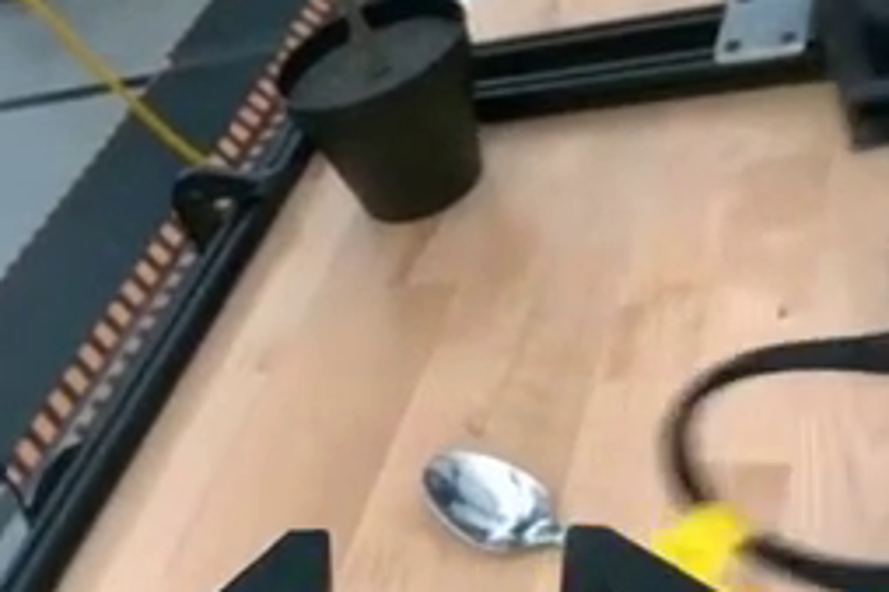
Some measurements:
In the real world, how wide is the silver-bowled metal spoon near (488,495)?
I'd say 5.1 centimetres.
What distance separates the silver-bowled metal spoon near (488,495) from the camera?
About 49.1 centimetres from the camera.
